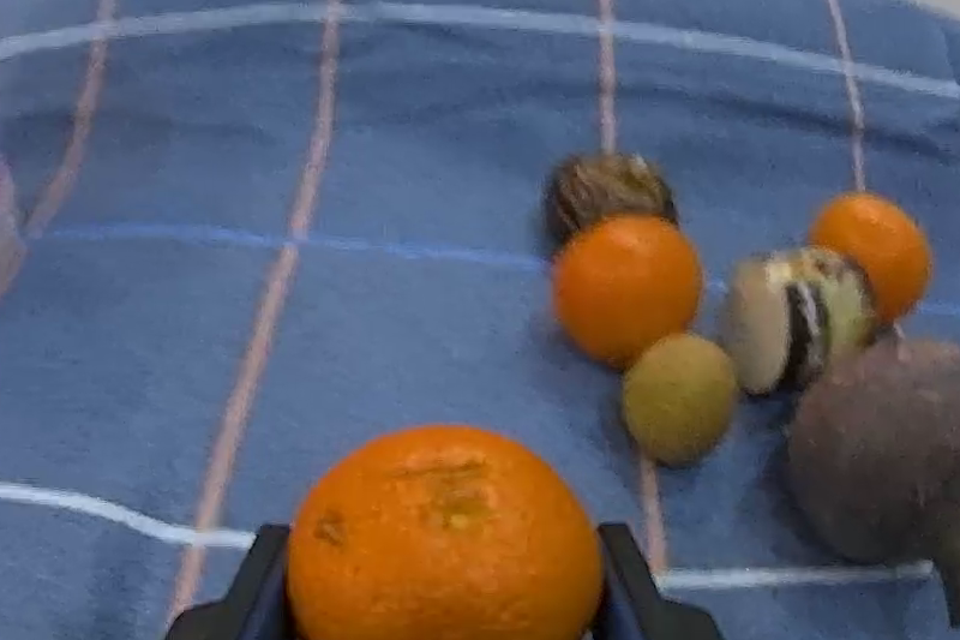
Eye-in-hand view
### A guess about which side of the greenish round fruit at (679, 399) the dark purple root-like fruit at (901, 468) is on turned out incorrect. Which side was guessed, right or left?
left

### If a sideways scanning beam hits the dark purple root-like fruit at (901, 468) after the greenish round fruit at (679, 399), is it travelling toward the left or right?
right

